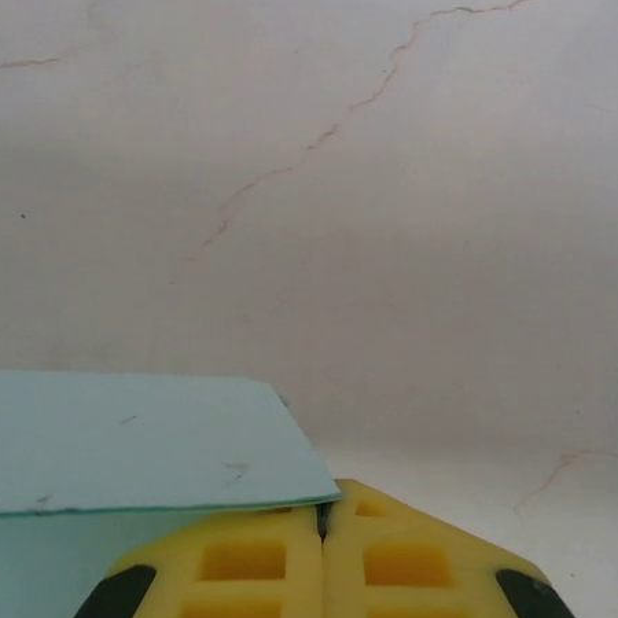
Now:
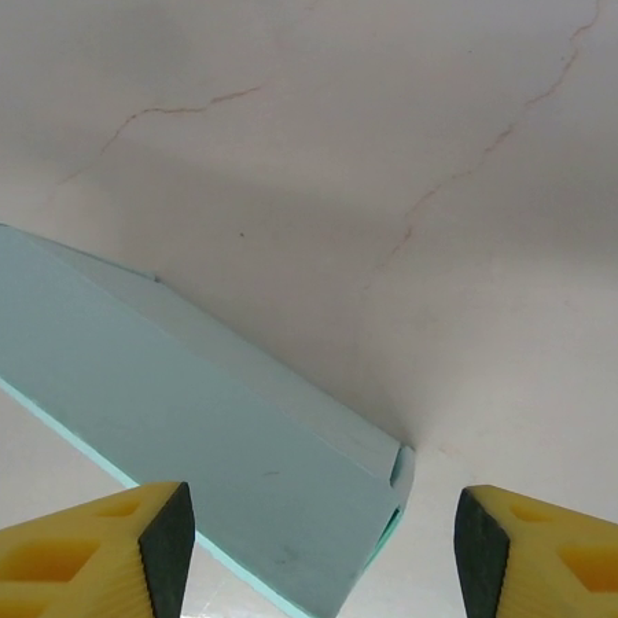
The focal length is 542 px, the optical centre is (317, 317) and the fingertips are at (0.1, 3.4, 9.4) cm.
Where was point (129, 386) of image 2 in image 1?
out of view
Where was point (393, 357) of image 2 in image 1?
[199, 362]
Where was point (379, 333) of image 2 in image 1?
[184, 334]
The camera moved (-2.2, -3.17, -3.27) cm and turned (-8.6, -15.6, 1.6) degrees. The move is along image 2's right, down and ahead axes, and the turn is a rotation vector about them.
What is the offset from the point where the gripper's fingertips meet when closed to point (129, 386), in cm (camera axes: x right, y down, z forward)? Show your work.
Match in image 1: out of view, so can't triangulate
Estimated depth ≈ 14.1 cm
Right of the camera = (x - centre x) · depth / focal length = (129 - 317) · 14.1 / 542 = -4.9 cm
Down from the camera = (y - centre y) · depth / focal length = (386 - 317) · 14.1 / 542 = 1.8 cm
Offset = (right, down, depth) - fingertips = (-4.9, 1.8, 14.1) - (0.1, 3.4, 9.4) = (-5.0, -1.6, 4.7) cm
Would closing now pinch that exact spot? no
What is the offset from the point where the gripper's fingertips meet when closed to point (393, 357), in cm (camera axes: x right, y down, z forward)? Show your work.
Match in image 1: (199, 362)
Lens distortion: small
Corrected for the turn = (199, 362) rotated by (8.6, 15.6, -1.6) degrees = (349, 281)
Parallax in y = 281 - 357 = -76 px
Pixels from centre = 281 - 317 = -36 px
Depth = (focal length · move down - pixels from centre · move ahead) / parallax = (542 · (-3.17) - (-36) · (-3.27)) / (-76) = (-1718.14 - 117.72) / (-76) = -1835.86 / (-76) = 24.2 cm
Right of the camera = (x - centre x) · depth / focal length = (393 - 317) · 24.2 / 542 = 3.4 cm
Down from the camera = (y - centre y) · depth / focal length = (357 - 317) · 24.2 / 542 = 1.8 cm
Offset = (right, down, depth) - fingertips = (3.4, 1.8, 24.2) - (0.1, 3.4, 9.4) = (3.3, -1.6, 14.8) cm
Would closing now pinch that exact spot? no
